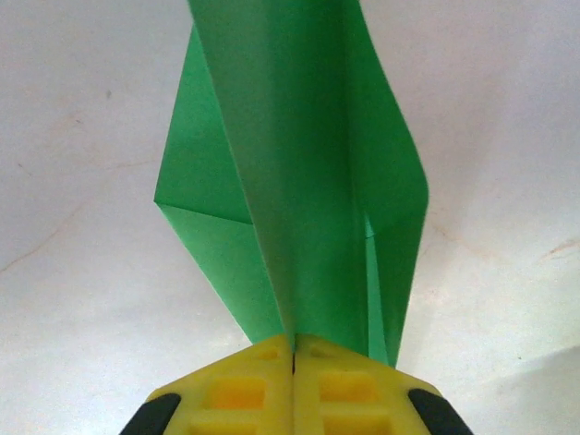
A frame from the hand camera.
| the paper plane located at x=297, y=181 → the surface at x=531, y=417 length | 119 mm |
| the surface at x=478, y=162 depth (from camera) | 105 mm |
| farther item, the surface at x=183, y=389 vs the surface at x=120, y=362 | The surface at x=120, y=362 |
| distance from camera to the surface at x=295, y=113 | 97 mm |
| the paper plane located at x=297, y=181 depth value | 101 mm |
